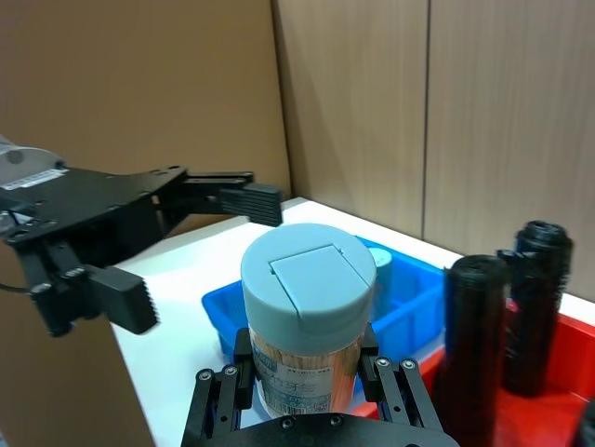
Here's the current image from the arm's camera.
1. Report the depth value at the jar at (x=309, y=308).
11.0 centimetres
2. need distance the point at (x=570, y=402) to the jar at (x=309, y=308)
35.1 centimetres
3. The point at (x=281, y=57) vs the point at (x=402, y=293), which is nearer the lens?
the point at (x=402, y=293)
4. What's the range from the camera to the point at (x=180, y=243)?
75.6 centimetres
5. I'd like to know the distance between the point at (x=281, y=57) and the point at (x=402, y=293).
59.9 centimetres
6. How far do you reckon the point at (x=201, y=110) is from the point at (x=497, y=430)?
70.6 centimetres
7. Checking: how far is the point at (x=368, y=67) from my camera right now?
63.0 centimetres
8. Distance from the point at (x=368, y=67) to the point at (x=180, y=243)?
49.4 centimetres
